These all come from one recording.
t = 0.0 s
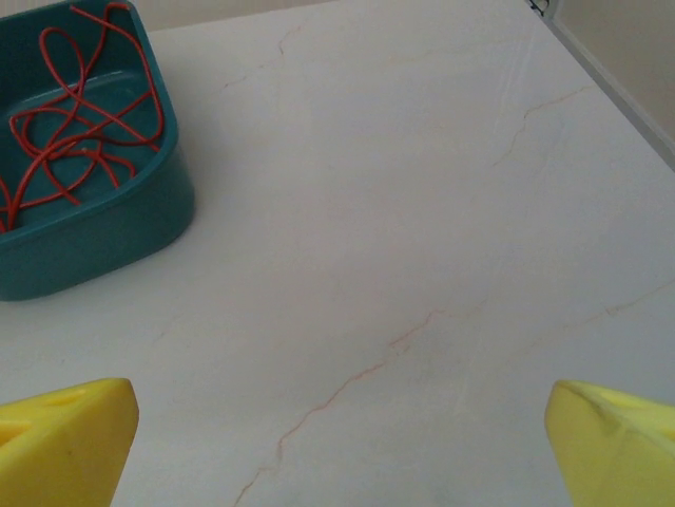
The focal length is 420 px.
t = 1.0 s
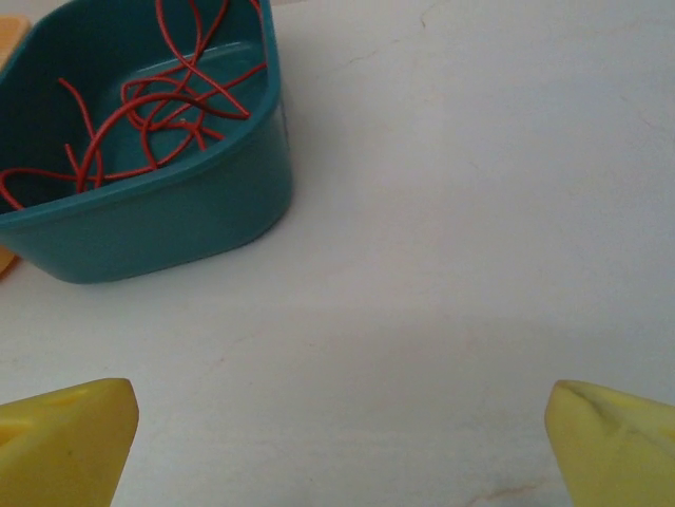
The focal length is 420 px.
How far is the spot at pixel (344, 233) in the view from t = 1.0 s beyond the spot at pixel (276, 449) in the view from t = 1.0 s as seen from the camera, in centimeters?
approximately 5.4cm
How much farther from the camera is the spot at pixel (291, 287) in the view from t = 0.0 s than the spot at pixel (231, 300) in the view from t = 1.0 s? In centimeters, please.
5.0cm
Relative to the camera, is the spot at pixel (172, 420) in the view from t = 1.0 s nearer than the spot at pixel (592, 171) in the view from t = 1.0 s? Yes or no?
yes
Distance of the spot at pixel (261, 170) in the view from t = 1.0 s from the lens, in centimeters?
approximately 18.0cm
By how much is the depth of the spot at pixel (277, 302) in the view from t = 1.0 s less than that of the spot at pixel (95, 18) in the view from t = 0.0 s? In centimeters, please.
14.5cm
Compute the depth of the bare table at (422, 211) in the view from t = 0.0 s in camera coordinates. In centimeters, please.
approximately 26.7cm
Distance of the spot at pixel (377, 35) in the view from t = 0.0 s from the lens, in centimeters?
approximately 38.8cm
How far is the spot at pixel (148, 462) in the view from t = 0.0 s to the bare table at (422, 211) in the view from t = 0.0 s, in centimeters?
approximately 20.5cm
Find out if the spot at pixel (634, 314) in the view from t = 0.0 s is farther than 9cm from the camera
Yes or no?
yes
